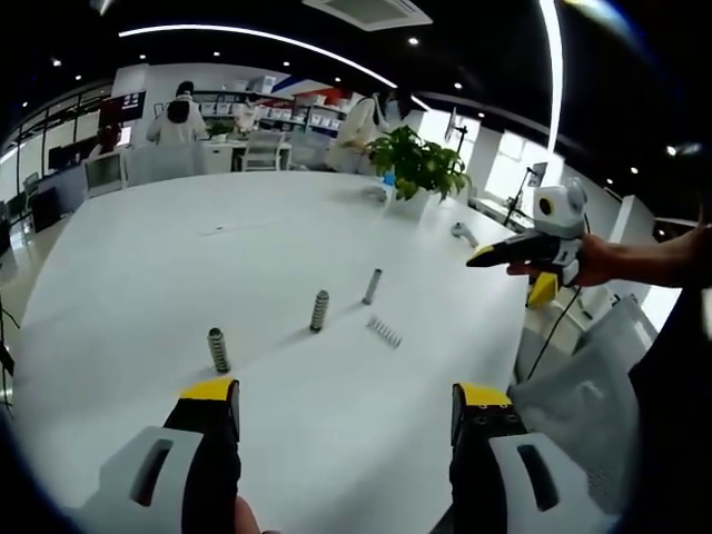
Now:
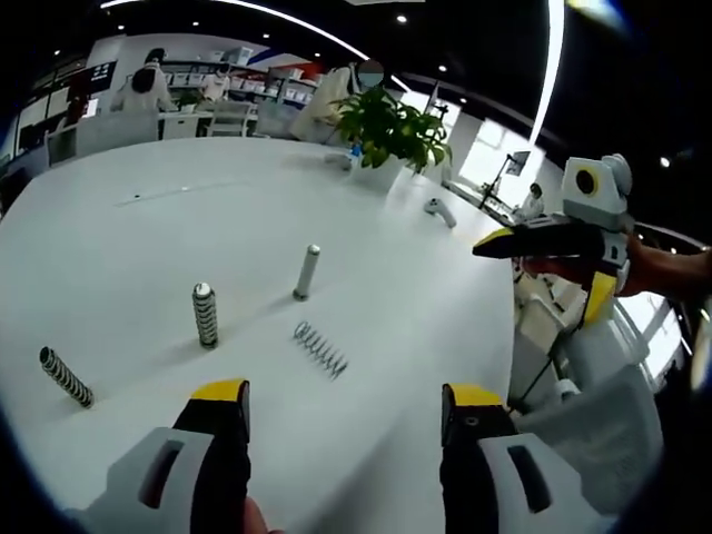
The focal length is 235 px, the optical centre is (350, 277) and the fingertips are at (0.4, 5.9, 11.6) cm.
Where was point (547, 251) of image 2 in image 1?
[522, 259]
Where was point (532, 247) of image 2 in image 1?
[509, 257]
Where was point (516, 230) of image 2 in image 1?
[497, 247]
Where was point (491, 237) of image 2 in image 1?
[479, 253]
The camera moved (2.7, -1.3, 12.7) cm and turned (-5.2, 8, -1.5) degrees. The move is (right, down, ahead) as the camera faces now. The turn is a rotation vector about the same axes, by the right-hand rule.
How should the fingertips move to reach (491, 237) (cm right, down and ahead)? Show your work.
Match in image 1: (479, 253)
Lens distortion: too large to triangulate
Estimated depth ≈ 19.7 cm
Right of the camera ≈ 13.7 cm
Down from the camera ≈ -3.9 cm
From the fingertips = (right, down, depth) - fingertips = (13.7, -3.9, 19.7) - (0.4, 5.9, 11.6) = (13.3, -9.8, 8.1) cm
Between the fingers? no
